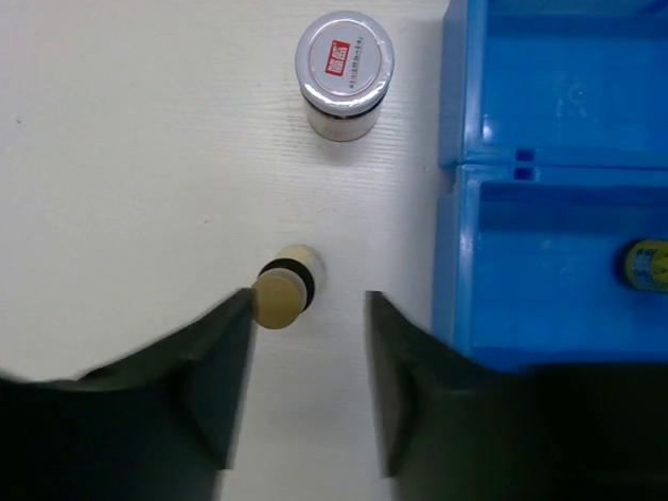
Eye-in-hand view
Input: Let me know the depth of the table @ 215,238. (in cm) No need to be exact. Return JSON.
Output: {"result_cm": 36}
Input: Report the depth value at the spot at 294,90. (in cm) No need to be exact. Return JSON.
Output: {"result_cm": 35}
Input: What's the range from the camera to the spot at 368,343 in cm? No need to be exact. Return JSON.
Output: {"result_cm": 36}
Input: Range to the spot at 89,75 in cm? No need to be exact. Return JSON.
Output: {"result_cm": 35}
Input: Tell me the depth offset from the spot at 174,441 to the spot at 511,29. (in cm) No need to be exact. Return JSON.
Output: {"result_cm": 27}
Input: Give me the range from the camera to the spot at 170,265. (in cm) No need to be exact. Return JSON.
Output: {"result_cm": 36}
